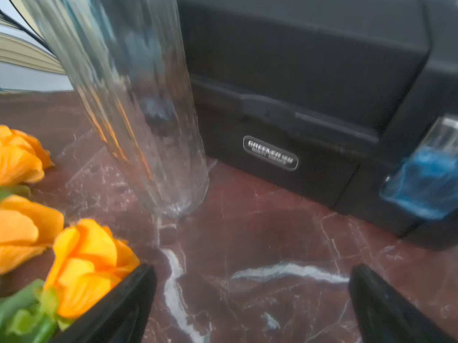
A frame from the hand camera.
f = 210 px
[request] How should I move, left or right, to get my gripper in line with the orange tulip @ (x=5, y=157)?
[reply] My answer: left.
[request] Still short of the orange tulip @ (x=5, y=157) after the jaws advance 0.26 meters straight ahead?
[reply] No
